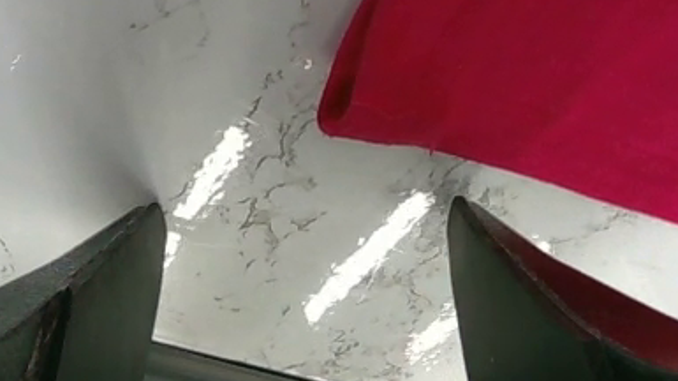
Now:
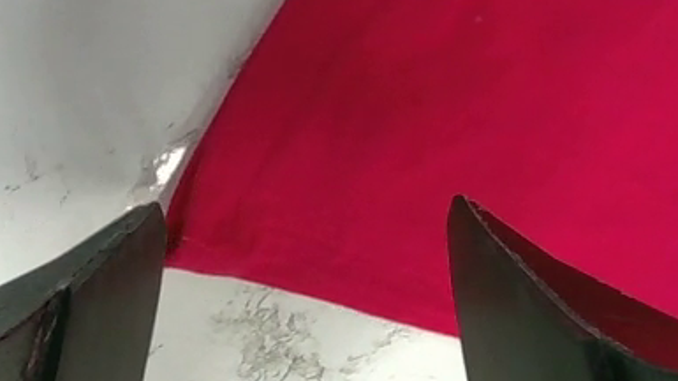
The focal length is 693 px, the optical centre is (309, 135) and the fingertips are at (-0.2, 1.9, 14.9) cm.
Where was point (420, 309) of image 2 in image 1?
[657, 196]
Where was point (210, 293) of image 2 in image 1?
[385, 161]
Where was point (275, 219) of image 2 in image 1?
[473, 82]
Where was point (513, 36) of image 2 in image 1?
out of view
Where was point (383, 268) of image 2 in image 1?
[615, 143]
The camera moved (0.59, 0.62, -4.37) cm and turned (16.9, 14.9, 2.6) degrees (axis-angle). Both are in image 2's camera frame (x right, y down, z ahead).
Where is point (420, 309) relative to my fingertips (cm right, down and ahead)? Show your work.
Same point in image 1: (657, 196)
Lens distortion: small
Without the rotation = (657, 196) rotated by (-16.9, -14.9, -2.6) degrees = (474, 387)
Disparity in y = 387 - 309 = 78 px
Pixels from centre = 387 - 135 = 252 px
Depth = (focal length * move down - pixels from centre * move ahead) / disparity = (693 * 0.62 - 252 * (-4.37)) / 78 = (429.66 - (-1101.24)) / 78 = 1530.9 / 78 = 19.6 cm
Right of the camera = (x - centre x) * depth / focal length = (420 - 309) * 19.6 / 693 = 3.1 cm
Down from the camera = (y - centre y) * depth / focal length = (309 - 135) * 19.6 / 693 = 4.9 cm
Offset = (right, down, depth) - fingertips = (3.1, 4.9, 19.6) - (-0.2, 1.9, 14.9) = (3.3, 3.0, 4.7) cm
Between the fingers? no
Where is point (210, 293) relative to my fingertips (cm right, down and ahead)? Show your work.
Same point in image 1: (385, 161)
Lens distortion: small
Without the rotation = (385, 161) rotated by (-16.9, -14.9, -2.6) degrees = (208, 377)
Disparity in y = 377 - 293 = 84 px
Pixels from centre = 377 - 135 = 242 px
Depth = (focal length * move down - pixels from centre * move ahead) / disparity = (693 * 0.62 - 242 * (-4.37)) / 84 = (429.66 - (-1057.54)) / 84 = 1487.2 / 84 = 17.7 cm
Right of the camera = (x - centre x) * depth / focal length = (210 - 309) * 17.7 / 693 = -2.5 cm
Down from the camera = (y - centre y) * depth / focal length = (293 - 135) * 17.7 / 693 = 4.0 cm
Offset = (right, down, depth) - fingertips = (-2.5, 4.0, 17.7) - (-0.2, 1.9, 14.9) = (-2.3, 2.1, 2.8) cm
Between the fingers? no
